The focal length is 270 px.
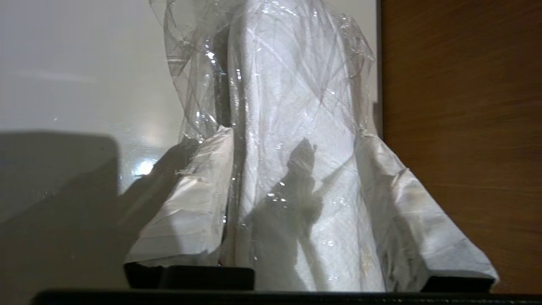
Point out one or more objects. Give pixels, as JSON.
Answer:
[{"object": "slippers", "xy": [292, 127]}]

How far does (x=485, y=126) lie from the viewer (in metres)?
0.206

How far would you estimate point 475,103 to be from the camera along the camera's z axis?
0.213m

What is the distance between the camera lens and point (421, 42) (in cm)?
26.0

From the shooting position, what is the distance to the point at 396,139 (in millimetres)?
284
